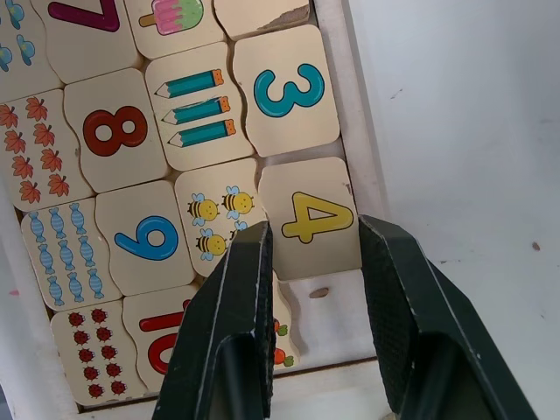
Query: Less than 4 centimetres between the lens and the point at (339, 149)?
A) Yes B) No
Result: B
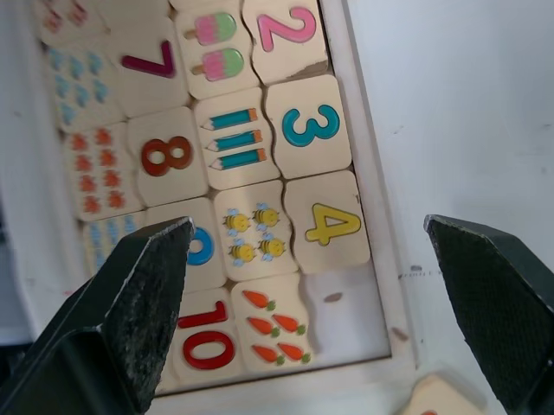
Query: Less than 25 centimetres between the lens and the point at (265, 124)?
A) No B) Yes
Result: B
